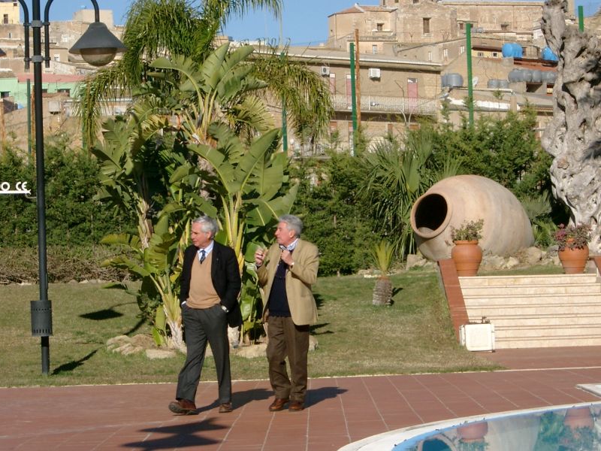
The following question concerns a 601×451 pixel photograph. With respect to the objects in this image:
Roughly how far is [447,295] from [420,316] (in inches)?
31.4

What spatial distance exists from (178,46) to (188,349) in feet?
27.8

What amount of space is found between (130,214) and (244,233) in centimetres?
202

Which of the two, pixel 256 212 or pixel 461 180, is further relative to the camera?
pixel 461 180

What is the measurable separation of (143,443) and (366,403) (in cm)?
263

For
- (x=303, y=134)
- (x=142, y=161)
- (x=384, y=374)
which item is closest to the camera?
(x=384, y=374)

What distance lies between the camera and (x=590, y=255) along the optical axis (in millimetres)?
18519

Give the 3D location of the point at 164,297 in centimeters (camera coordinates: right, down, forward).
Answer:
(-197, 104, 1411)

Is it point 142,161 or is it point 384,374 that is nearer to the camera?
point 384,374

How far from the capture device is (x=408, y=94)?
48.9 meters

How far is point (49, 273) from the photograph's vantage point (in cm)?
2053

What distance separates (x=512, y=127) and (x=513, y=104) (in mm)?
17816

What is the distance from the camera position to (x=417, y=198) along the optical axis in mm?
21950

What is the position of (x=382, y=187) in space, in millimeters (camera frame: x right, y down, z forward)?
(1867, -861, 22054)

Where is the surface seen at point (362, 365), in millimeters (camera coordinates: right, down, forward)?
(812, 1836, 12740)

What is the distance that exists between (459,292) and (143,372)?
5687mm

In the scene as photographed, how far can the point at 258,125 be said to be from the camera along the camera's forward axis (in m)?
15.4

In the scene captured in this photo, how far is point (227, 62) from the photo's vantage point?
1402cm

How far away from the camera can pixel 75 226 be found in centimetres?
2149

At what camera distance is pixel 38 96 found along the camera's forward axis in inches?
467

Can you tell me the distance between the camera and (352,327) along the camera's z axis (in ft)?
52.3

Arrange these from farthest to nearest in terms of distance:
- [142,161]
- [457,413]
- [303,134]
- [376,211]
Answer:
[376,211], [303,134], [142,161], [457,413]

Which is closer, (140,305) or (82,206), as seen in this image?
(140,305)
